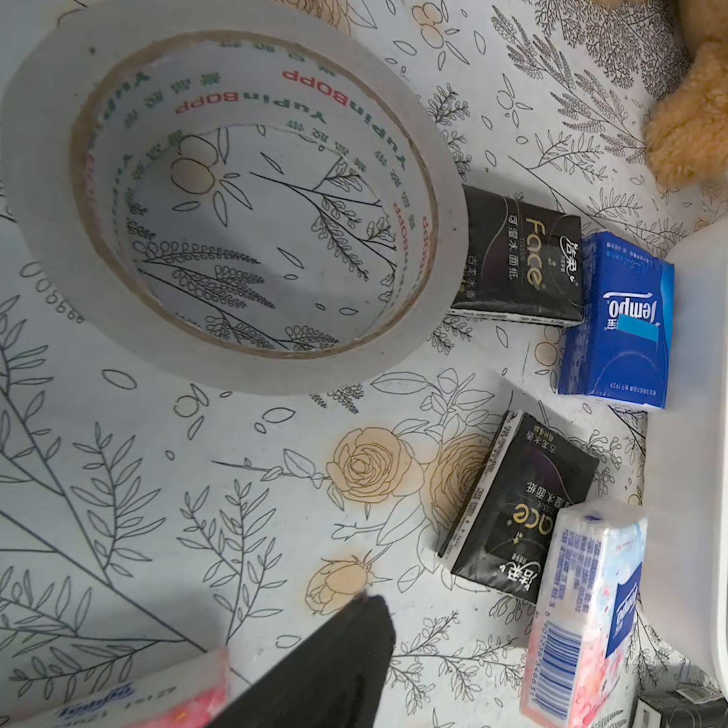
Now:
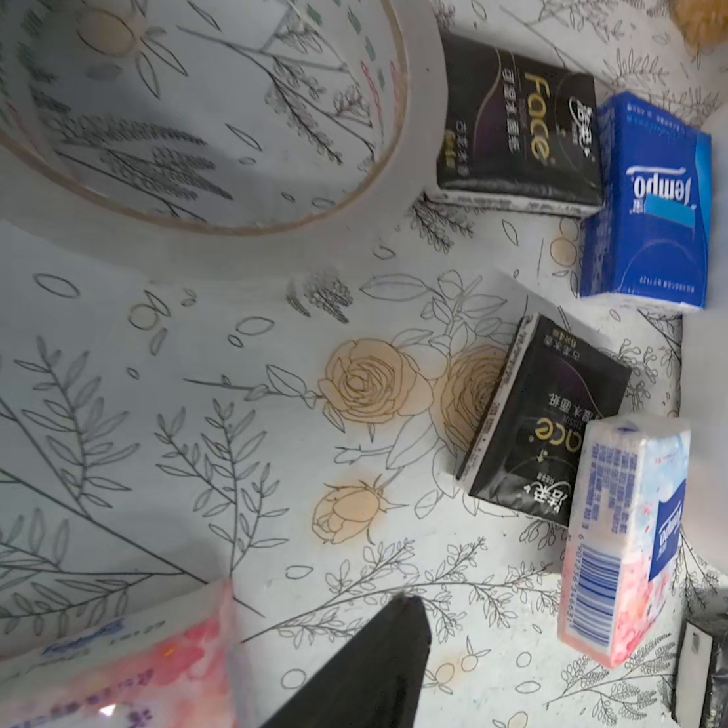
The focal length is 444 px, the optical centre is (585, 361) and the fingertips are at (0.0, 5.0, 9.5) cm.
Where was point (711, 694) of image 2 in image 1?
out of view
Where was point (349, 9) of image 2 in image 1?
[393, 171]
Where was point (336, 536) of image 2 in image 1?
[325, 608]
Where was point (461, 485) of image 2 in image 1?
[442, 562]
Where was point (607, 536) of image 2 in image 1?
[571, 614]
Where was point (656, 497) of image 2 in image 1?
[615, 580]
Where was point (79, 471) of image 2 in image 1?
[109, 543]
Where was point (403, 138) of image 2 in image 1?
[430, 281]
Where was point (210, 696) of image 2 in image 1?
out of view
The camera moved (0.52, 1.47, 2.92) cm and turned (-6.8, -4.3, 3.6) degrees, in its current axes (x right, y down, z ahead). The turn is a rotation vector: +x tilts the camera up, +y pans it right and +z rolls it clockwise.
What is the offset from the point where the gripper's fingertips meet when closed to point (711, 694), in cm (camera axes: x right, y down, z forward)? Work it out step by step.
In image 1: out of view, so can't triangulate
Depth ≈ 20.5 cm
Right of the camera ≈ 5.8 cm
Down from the camera ≈ 14.4 cm
From the fingertips = (right, down, depth) − fingertips = (5.8, 14.4, 20.5) − (0.0, 5.0, 9.5) = (5.8, 9.4, 11.0) cm
Is that point where the fingertips would close? no
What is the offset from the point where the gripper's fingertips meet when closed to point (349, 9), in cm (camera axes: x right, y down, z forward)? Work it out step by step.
In image 1: (393, 171)
Lens distortion: small
Without the rotation = (393, 171) rotated by (6.8, 4.3, -3.6) degrees = (408, 124)
Shift in y = 124 − 9 = 115 px
Pixels from centre = 124 − 361 = -237 px
Depth = (focal length × move down − pixels from centre × move ahead) ÷ shift = (444 × 1.47 − (-237) × 2.92) ÷ 115 = (652.68 − (-692.04)) ÷ 115 = 1344.72 ÷ 115 = 11.7 cm
Right of the camera ≈ -6.2 cm
Down from the camera ≈ -8.7 cm
From the fingertips = (right, down, depth) − fingertips = (-6.2, -8.7, 11.7) − (0.0, 5.0, 9.5) = (-6.2, -13.7, 2.2) cm
Is that point where the fingertips would close? no
